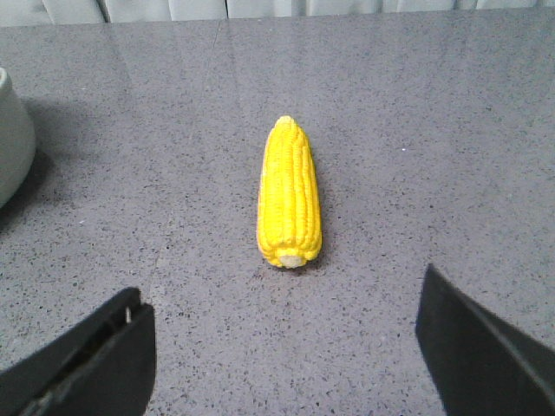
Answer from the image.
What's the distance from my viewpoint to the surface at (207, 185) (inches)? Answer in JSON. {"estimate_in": 16.5}
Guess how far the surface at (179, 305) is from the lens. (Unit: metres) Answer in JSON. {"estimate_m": 0.328}
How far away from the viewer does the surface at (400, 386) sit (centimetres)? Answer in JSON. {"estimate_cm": 28.0}
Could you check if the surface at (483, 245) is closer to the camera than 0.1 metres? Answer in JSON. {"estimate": false}
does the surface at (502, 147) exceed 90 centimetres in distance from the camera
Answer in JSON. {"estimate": false}
